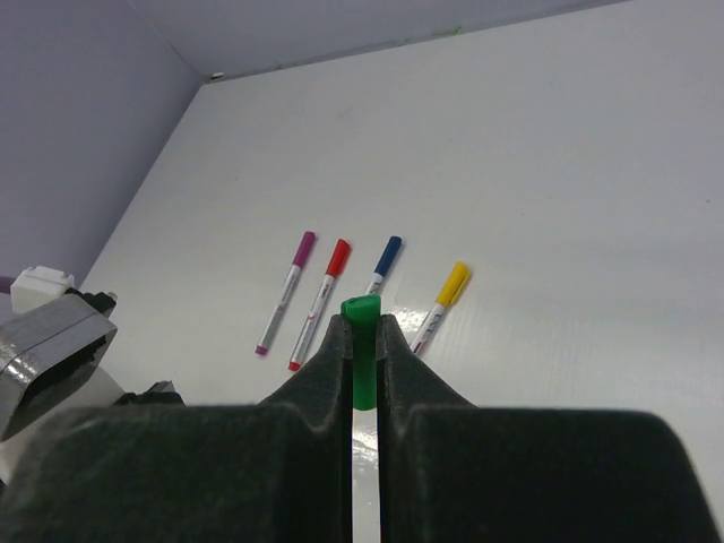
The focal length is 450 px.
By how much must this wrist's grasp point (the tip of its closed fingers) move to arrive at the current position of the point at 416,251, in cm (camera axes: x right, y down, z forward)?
(4.6, -4.0, 27.3)

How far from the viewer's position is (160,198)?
68.8 cm

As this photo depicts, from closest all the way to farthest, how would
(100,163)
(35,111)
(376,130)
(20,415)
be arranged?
(20,415), (376,130), (35,111), (100,163)

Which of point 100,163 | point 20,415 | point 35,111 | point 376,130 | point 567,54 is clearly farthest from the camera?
point 100,163

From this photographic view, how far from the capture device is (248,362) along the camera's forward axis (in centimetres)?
45.4

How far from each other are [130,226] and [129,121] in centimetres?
19.4

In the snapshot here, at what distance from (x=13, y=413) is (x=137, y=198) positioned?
0.649m

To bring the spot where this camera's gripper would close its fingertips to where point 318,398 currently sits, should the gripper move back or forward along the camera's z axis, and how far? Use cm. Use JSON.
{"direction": "back", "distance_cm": 6.9}

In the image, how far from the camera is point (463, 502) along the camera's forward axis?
30mm

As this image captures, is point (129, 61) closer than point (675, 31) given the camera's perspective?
No

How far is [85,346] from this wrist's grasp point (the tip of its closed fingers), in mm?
107

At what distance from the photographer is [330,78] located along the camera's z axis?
62.6cm

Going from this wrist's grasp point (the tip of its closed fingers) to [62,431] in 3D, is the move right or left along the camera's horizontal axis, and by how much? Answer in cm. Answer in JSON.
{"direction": "left", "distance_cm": 2.3}

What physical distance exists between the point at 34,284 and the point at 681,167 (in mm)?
426

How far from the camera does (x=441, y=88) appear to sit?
1.674 feet

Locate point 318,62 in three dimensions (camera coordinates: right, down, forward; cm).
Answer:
(-7.6, -32.1, 66.0)

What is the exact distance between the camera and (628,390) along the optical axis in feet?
0.963

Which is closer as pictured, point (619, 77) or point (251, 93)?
point (619, 77)

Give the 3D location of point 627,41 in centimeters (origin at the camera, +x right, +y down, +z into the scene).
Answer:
(24.8, -22.7, 42.2)

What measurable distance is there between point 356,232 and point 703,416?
1.064 feet

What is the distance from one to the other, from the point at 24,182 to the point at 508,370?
70.1 centimetres

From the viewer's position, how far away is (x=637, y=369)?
29.7 cm

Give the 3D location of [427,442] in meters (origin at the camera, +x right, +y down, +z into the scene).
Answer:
(0.004, 0.012, 0.033)

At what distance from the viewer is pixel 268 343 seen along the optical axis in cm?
45.2

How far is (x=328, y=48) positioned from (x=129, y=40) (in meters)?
0.343

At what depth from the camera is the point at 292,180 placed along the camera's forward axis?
21.97 inches

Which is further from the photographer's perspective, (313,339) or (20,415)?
(313,339)
